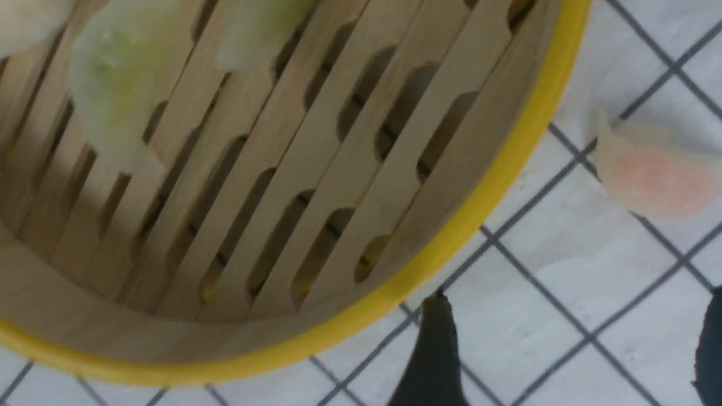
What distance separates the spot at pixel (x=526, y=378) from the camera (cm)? Maybe 20.3cm.
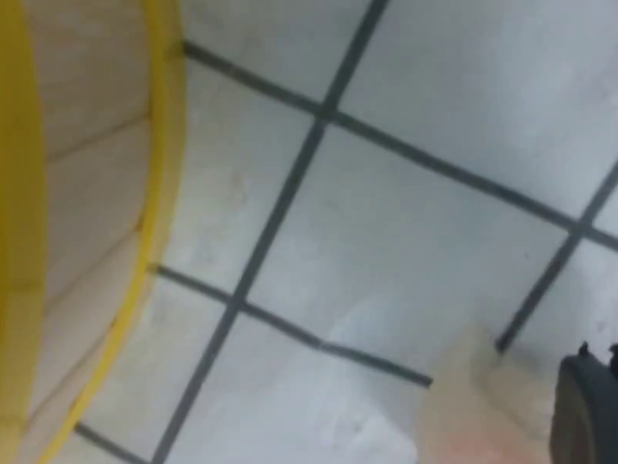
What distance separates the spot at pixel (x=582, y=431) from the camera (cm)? Maybe 10.1cm.
